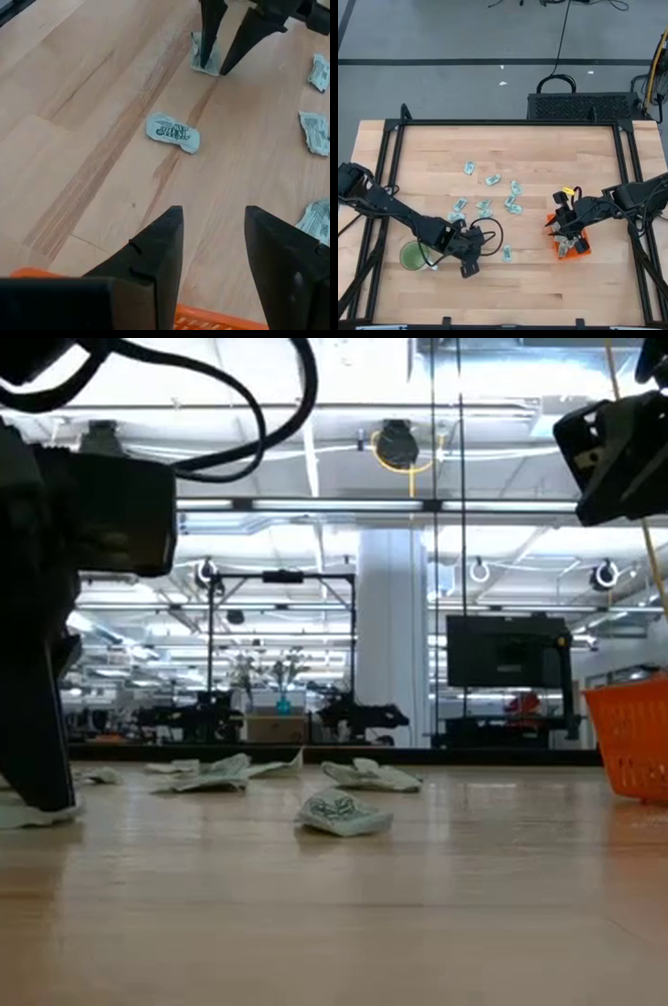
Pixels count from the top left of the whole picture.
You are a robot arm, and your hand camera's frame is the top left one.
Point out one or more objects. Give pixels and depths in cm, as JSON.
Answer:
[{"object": "lone sachet", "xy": [174, 131], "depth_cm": 28.5}]

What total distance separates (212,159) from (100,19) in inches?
8.46

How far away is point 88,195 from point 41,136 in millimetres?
70

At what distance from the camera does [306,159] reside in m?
0.292

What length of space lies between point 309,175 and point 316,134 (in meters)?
0.050

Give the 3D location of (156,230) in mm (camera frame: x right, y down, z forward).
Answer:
(-2, 18, 83)

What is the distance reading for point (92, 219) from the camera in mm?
236

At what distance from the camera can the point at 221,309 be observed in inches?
8.51

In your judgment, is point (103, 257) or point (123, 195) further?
point (123, 195)

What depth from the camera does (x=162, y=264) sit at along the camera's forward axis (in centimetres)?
6.5

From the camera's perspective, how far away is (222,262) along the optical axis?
0.763ft

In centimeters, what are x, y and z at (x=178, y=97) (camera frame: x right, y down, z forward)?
(1.4, -7.0, 30.8)

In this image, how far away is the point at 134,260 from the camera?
0.066 m

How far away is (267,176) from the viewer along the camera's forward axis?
0.907 feet

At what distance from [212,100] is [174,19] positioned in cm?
13.1

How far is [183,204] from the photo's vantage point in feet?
0.826

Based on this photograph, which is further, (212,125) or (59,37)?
(59,37)

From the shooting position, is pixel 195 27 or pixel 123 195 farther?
pixel 195 27
